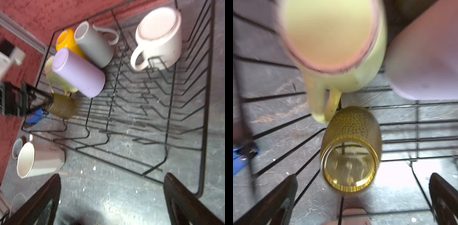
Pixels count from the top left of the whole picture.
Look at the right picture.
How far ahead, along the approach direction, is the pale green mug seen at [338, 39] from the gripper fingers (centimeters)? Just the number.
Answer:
2.1
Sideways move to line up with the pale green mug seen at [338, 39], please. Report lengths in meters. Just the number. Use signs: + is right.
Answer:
-0.012
